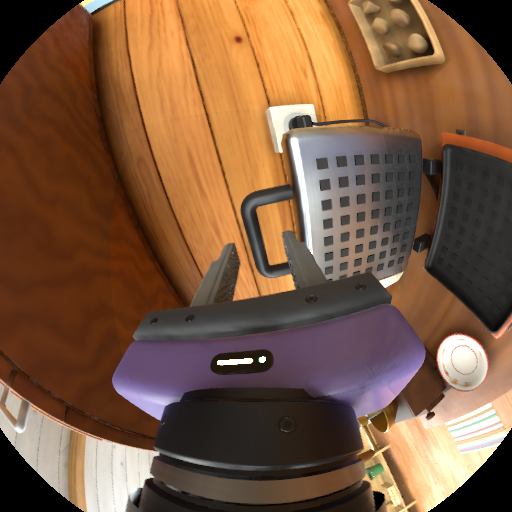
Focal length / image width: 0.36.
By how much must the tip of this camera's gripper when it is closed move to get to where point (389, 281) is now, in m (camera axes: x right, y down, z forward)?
(0.271, 0.061, 0.127)

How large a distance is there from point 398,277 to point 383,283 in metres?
0.052

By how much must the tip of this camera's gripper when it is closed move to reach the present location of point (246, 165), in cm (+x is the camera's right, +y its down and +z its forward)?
(-2.1, -15.3, 11.9)

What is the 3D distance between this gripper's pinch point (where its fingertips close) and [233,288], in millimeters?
59

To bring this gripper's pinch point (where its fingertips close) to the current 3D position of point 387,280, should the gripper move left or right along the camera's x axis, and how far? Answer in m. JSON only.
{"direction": "right", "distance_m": 0.262}

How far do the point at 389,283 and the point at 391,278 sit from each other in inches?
0.53

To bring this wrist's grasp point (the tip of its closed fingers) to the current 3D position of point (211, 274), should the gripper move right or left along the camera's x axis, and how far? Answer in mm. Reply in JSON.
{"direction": "left", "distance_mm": 36}

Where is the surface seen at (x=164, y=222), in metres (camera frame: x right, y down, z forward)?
(-0.176, -0.064, 0.323)

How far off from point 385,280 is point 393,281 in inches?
1.42

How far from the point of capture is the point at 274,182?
0.330 meters

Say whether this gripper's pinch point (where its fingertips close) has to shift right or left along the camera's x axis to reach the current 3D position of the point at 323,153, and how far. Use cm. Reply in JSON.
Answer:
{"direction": "right", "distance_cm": 5.5}

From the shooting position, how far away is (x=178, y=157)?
0.271 meters

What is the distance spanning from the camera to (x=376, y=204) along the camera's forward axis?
166 millimetres

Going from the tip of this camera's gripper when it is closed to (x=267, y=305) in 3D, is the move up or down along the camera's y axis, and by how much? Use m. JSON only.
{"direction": "down", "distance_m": 0.027}

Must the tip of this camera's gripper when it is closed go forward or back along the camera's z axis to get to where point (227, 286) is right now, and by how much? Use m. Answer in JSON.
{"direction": "back", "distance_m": 0.055}

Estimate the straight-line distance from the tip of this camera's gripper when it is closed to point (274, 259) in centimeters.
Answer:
23.5

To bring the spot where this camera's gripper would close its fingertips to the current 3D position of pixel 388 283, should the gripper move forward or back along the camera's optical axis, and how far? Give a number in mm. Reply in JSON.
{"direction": "forward", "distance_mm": 131}

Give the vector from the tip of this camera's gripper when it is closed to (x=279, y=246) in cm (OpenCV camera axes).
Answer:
(4.7, -1.3, 21.7)

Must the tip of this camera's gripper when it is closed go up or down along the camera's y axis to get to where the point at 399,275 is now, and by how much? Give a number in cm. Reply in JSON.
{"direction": "down", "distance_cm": 5.0}

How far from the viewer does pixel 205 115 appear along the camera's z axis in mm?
244
